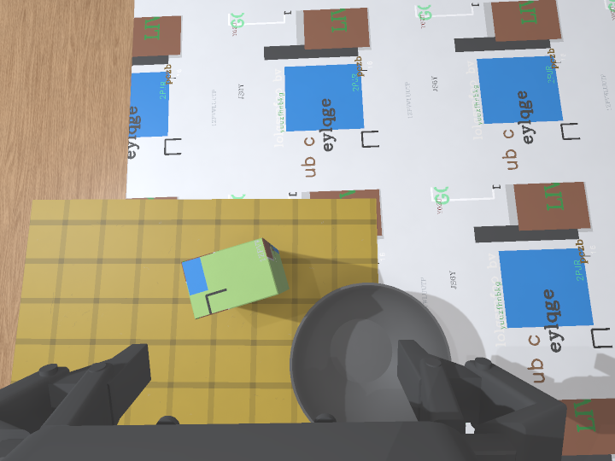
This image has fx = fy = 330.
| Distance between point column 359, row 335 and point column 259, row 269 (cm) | 16.6 |
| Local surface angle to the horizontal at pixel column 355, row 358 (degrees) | 0 |
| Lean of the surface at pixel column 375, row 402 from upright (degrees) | 48 |
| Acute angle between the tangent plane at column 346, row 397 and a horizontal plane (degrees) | 41 |
